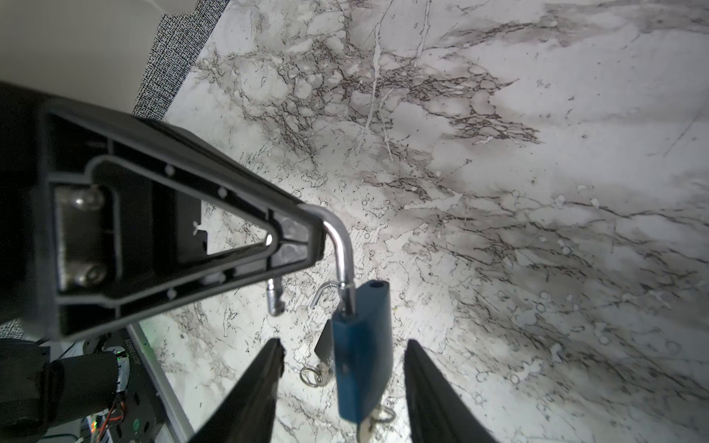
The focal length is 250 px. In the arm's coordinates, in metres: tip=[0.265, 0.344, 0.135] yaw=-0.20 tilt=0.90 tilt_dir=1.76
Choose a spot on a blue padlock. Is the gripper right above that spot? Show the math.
Blue padlock: pixel (362, 356)
Going straight down, the gripper lands at: (341, 353)
Gap right in the picture ~ 0.010 m
Gap up in the picture ~ 0.000 m
Picture right, in the arm's axes = (cos(yaw), sin(yaw)) = (cos(-0.20), sin(-0.20)) = (0.980, -0.199)
Picture up, in the arm's axes = (-sin(yaw), cos(yaw)) = (0.199, 0.980)
Move = gap right * picture right + gap up * picture up = 0.010 * (0.980, -0.199) + 0.000 * (0.199, 0.980) = (0.010, -0.002) m
New position = tip + move = (0.265, 0.344) + (0.010, -0.002) = (0.275, 0.342) m
Length of the move = sqrt(0.010**2 + (-0.002)**2) = 0.010 m
Lined up (within 0.02 m)? 0.010 < 0.02, so yes
